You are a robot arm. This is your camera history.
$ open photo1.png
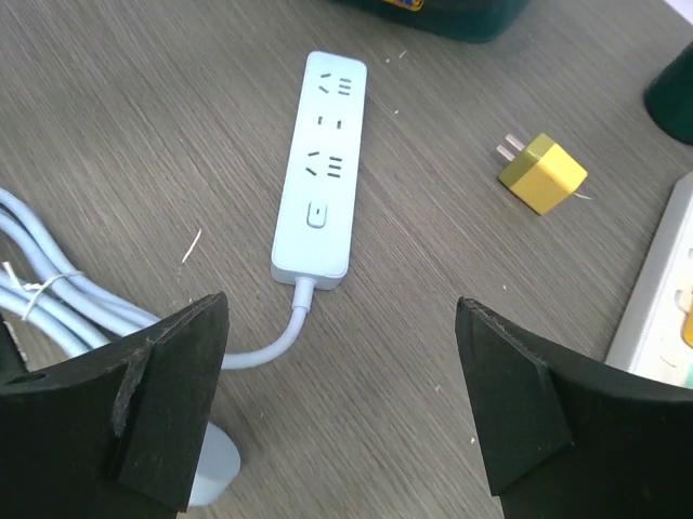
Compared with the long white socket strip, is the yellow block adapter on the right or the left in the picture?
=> Right
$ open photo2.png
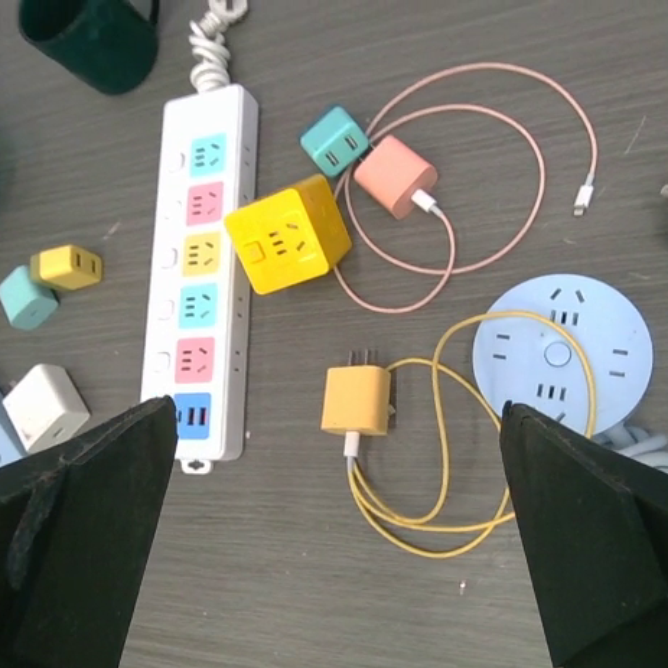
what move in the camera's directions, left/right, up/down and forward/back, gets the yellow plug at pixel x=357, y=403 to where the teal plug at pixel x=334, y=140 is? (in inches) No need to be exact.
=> Left: 1 in, up: 7 in, forward: 1 in
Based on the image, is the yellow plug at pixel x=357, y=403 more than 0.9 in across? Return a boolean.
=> True
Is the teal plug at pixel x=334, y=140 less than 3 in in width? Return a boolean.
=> True
